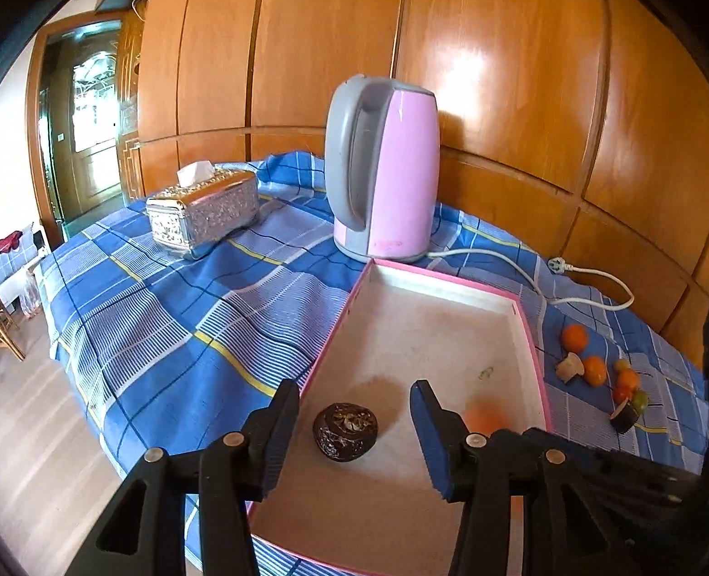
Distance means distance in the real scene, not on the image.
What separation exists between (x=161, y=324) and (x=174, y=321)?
1.7cm

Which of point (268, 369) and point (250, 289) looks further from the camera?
point (250, 289)

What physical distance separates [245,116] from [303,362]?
68.8 cm

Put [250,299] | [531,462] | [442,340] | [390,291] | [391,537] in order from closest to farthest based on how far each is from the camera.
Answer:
[531,462] < [391,537] < [442,340] < [250,299] < [390,291]

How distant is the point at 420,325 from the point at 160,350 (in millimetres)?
269

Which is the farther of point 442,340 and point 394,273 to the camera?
point 394,273

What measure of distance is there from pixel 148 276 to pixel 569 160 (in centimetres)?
71.7

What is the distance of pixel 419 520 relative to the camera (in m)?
0.127

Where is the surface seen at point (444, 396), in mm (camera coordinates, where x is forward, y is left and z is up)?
(213, -76, -90)

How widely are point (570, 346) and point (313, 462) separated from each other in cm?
32.5

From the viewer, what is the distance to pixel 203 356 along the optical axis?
0.723 ft

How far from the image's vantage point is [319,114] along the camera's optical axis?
539mm

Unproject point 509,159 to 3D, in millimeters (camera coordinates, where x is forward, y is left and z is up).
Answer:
(416, -282, 242)

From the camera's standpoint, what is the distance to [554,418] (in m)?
0.198

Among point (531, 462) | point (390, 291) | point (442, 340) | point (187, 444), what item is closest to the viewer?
point (531, 462)

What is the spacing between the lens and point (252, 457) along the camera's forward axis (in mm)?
66

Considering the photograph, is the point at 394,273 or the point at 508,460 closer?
the point at 508,460

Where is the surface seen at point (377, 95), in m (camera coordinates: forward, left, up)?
(0.248, -0.024, 0.209)

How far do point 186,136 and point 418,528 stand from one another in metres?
1.083

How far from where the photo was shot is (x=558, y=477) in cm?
4.8

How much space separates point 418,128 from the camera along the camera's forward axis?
0.942ft

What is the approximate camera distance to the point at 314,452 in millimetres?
163

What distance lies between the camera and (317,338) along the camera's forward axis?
0.839 ft
